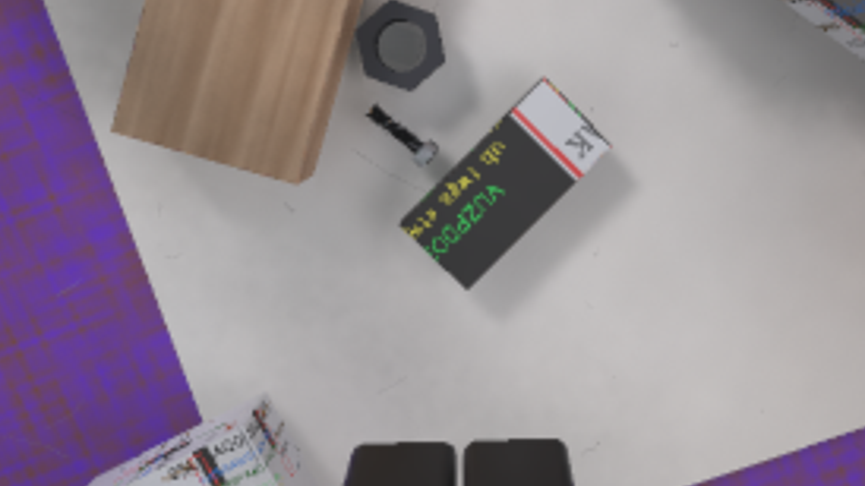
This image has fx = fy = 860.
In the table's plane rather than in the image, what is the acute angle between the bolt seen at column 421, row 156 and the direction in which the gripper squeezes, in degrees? 40
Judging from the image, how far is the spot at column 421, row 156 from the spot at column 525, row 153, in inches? 1.3
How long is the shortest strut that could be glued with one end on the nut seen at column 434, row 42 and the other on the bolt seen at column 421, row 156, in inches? 0.3
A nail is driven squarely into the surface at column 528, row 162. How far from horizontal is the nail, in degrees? 90
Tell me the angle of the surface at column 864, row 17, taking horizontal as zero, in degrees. 89
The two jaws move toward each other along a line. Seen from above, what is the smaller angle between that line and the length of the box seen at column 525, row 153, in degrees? 44
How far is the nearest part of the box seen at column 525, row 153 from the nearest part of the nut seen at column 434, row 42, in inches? 1.0
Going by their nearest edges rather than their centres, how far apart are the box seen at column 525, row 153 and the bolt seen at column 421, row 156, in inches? 0.3
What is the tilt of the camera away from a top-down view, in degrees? 11
